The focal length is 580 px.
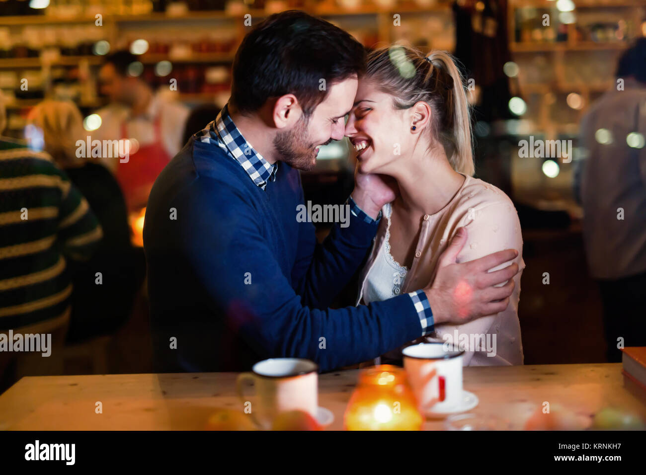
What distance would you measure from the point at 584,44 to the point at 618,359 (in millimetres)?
2308

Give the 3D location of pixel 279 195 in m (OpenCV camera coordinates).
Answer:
(-0.11, -0.10, 1.39)

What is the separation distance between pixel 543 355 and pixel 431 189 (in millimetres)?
1539

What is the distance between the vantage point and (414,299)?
106 centimetres

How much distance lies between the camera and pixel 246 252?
104 cm

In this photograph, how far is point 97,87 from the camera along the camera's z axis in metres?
4.22

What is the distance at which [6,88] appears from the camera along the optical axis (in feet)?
13.7

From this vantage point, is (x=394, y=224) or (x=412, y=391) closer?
(x=412, y=391)

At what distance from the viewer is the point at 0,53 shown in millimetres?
4164

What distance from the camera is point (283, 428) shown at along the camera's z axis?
2.64 feet

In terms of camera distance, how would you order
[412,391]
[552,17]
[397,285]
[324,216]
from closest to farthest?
[412,391]
[397,285]
[324,216]
[552,17]

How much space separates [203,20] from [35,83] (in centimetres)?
128

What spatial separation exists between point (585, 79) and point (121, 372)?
336 centimetres

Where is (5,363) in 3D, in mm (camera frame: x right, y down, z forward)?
(-1156, 460, 2115)

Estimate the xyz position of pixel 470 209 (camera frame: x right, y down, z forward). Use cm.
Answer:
(32, -6, 124)

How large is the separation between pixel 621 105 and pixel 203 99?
2937 millimetres

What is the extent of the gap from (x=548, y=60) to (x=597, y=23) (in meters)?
0.35

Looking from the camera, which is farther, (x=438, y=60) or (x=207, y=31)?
(x=207, y=31)

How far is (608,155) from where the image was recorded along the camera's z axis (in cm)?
213

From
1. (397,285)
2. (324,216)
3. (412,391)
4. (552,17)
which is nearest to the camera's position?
(412,391)

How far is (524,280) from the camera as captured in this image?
3.05m

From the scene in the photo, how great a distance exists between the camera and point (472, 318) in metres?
1.14

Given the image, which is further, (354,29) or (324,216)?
(354,29)
